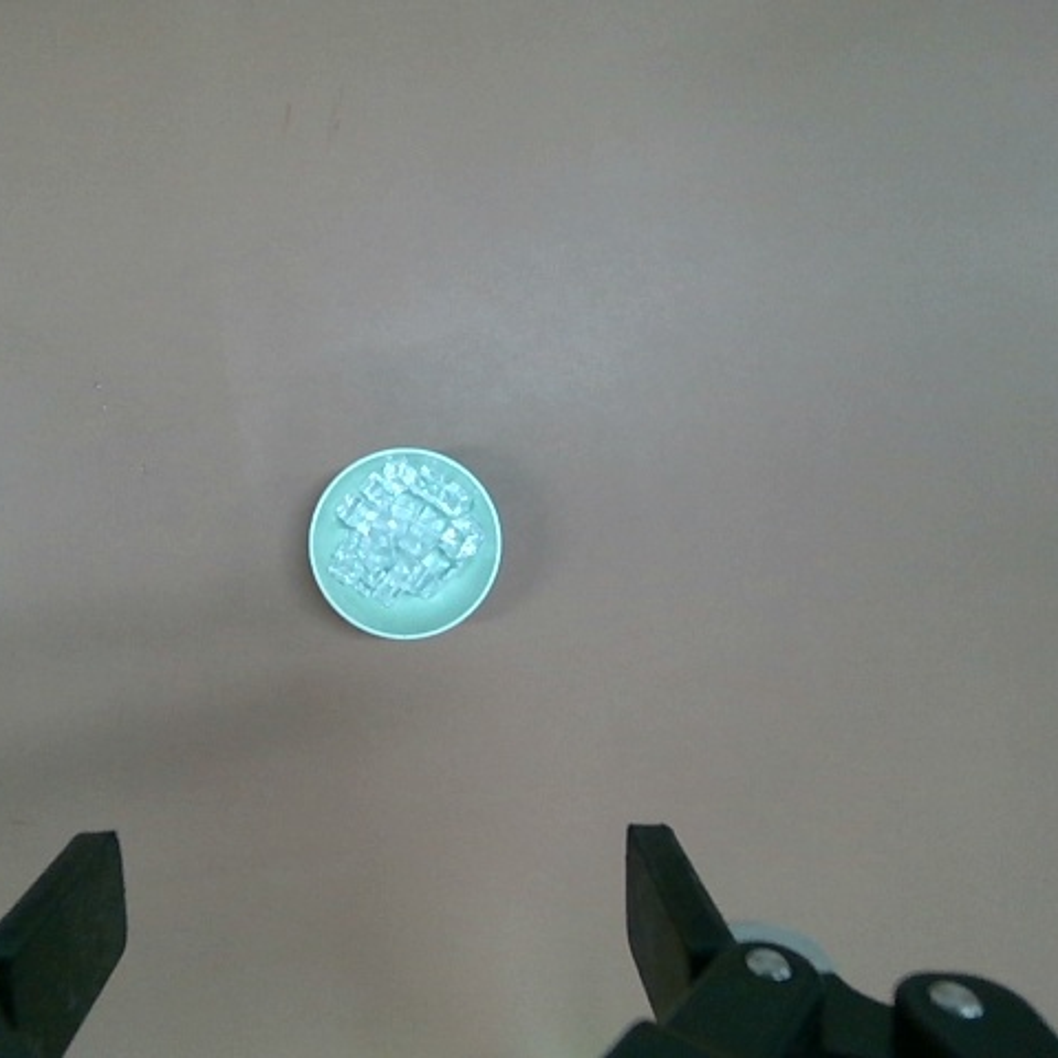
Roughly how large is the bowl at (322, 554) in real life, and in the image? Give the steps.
Physical size ≈ 13.7 cm
Edge pixels: (309, 544), (503, 544)
Size in the image = 503 - 309 = 194 px
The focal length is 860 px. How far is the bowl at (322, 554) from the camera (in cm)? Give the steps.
Depth = focal length · physical size / size in the image = 860 · 13.7 / 194 = 60.7 cm
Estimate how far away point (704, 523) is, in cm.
65.7
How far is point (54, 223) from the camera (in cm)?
61.7
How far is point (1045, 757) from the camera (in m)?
0.687
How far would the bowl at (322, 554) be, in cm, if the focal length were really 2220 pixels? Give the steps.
Depth = focal length · physical size / size in the image = 2220 · 13.7 / 194 = 156.8 cm
